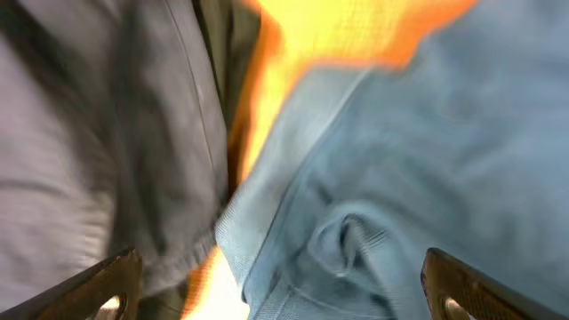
Input: the depth at the point at (428, 20)?
(A) 11 in
(B) 17 in
(C) 8 in
(D) 26 in
Output: (C) 8 in
Input: closest to cam between the point at (43, 61) and the point at (273, 197)?
(A) the point at (43, 61)
(B) the point at (273, 197)
Output: (A) the point at (43, 61)
Input: How far apart, point to point, are the point at (428, 20) and the point at (361, 195)?
(A) 19 in
(B) 5 in
(C) 38 in
(D) 10 in
Output: (B) 5 in
Input: What's the depth to the point at (509, 268)?
(A) 2 in
(B) 4 in
(C) 1 in
(D) 8 in
Output: (D) 8 in
Input: The point at (194, 127) — depth?
(A) 22 in
(B) 6 in
(C) 12 in
(D) 3 in
Output: (B) 6 in
Input: Where along the depth axis is the point at (361, 195), counting from the camera?
(A) 82 in
(B) 17 in
(C) 8 in
(D) 38 in
Output: (C) 8 in
